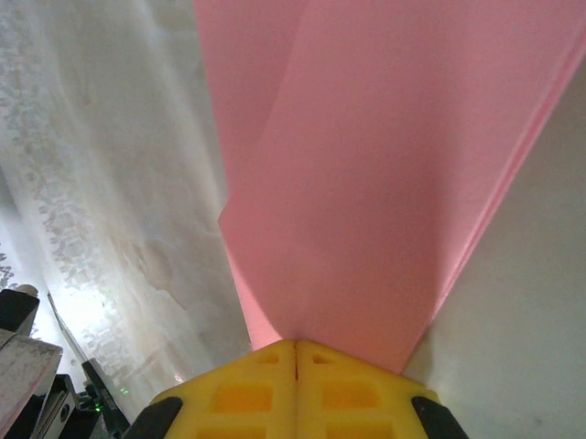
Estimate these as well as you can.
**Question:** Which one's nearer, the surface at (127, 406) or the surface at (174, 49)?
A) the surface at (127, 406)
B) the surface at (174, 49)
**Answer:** B

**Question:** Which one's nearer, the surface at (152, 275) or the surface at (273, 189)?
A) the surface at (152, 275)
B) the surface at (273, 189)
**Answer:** B

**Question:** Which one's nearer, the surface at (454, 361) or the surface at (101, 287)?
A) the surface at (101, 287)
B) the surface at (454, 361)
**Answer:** B

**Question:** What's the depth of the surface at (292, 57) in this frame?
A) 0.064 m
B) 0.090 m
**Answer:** A

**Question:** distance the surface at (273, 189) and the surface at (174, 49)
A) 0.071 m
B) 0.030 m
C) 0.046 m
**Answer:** C

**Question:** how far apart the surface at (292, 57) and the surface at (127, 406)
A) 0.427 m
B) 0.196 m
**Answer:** A

